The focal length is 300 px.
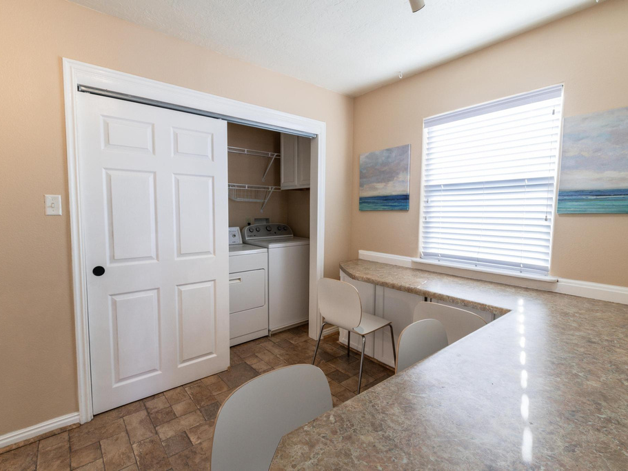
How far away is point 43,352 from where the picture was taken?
163 centimetres

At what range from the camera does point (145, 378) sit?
2.00 m

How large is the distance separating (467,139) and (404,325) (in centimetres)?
150

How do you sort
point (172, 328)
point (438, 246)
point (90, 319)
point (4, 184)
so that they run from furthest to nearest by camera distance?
1. point (438, 246)
2. point (172, 328)
3. point (90, 319)
4. point (4, 184)

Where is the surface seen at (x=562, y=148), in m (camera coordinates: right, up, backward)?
(1.49, 0.52, -1.83)

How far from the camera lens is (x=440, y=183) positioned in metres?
2.46

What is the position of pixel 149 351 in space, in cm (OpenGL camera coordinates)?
(-114, -80, -202)

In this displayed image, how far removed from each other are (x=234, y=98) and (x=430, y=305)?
2010mm

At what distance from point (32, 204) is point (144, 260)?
0.65m

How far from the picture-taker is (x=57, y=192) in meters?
1.64

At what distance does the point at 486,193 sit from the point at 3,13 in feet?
10.0

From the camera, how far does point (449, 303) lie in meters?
1.92

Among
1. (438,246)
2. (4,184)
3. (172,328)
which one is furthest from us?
(438,246)

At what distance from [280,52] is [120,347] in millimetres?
2334

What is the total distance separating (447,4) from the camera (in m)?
1.68

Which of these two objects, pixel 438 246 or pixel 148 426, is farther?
pixel 438 246

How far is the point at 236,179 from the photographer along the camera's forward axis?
3526 mm

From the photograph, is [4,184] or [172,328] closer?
[4,184]

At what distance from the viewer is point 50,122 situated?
1.60 meters

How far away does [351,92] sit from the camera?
9.66 ft

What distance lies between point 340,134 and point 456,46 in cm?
120

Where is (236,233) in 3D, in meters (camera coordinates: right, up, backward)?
(-0.89, 0.02, -3.35)
